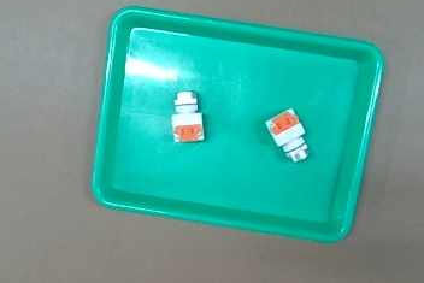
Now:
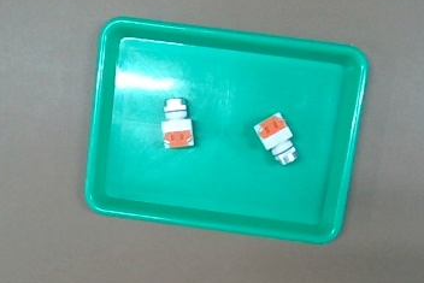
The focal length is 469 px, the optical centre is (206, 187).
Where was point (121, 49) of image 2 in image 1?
[131, 40]
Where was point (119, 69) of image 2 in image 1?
[129, 59]
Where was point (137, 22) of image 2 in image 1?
[149, 12]
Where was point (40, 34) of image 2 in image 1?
[48, 22]
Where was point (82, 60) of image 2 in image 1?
[91, 50]
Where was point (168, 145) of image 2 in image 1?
[177, 139]
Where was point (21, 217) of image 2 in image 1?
[26, 208]
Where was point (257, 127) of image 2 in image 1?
[269, 122]
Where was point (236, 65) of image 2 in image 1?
[249, 59]
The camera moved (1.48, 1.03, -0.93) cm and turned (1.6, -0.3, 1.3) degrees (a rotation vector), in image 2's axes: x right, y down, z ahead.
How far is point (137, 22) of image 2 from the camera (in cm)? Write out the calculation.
Same point in image 1: (149, 12)
Lens distortion: small
Without the rotation = (149, 12) rotated by (-1.6, 0.3, -1.3) degrees = (148, 28)
Parallax in x = 148 - 137 = 11 px
Pixels from centre = 148 - 206 = -58 px
Depth = (focal length · move right - pixels from centre · move ahead) / parallax = (469 · 1.48 - (-58) · (-0.93)) / 11 = (694.12 - 53.94) / 11 = 640.18 / 11 = 58.2 cm
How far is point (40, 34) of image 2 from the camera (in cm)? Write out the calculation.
Same point in image 1: (48, 22)
Lens distortion: small
Without the rotation = (48, 22) rotated by (-1.6, 0.3, -1.3) degrees = (49, 40)
Parallax in x = 49 - 40 = 9 px, too small to triangulate
Depth by eye ≈ 60.4 cm
